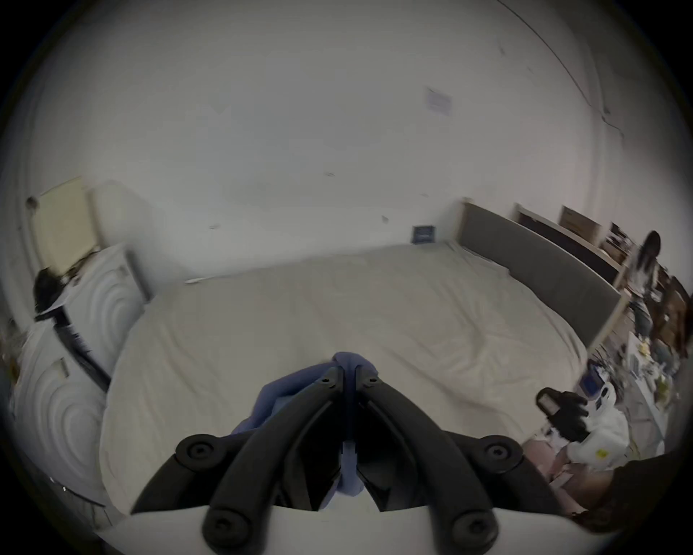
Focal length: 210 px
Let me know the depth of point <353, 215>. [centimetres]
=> Roughly 114.5 centimetres from the viewpoint.
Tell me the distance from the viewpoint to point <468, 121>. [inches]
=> The camera is 38.2 inches from point <468, 121>.
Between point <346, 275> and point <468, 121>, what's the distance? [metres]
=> approx 1.335 metres
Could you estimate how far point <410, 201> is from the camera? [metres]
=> About 1.192 metres.
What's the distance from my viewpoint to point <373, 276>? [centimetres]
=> That's 100.4 centimetres.
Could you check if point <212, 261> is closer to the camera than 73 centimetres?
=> No.
